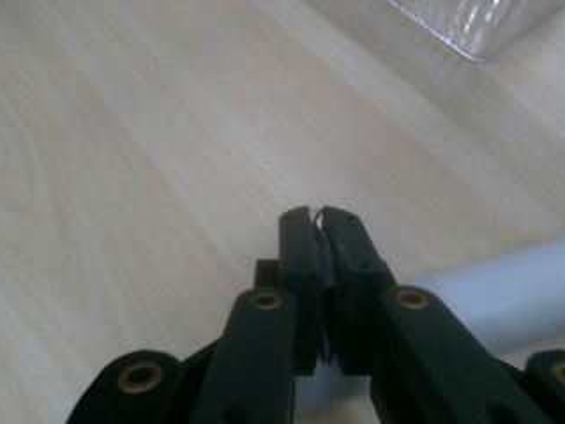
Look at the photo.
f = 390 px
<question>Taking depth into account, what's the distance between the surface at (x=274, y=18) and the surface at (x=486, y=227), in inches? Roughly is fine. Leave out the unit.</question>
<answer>5</answer>
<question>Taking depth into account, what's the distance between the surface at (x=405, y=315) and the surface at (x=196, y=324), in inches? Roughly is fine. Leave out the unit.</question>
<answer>3</answer>
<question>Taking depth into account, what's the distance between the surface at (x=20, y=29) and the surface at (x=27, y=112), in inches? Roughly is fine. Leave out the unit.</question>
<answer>2</answer>
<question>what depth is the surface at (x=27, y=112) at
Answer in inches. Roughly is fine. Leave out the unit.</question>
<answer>6</answer>
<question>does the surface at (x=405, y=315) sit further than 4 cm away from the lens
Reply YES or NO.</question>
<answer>YES</answer>
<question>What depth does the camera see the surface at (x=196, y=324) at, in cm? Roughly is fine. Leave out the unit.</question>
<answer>12</answer>
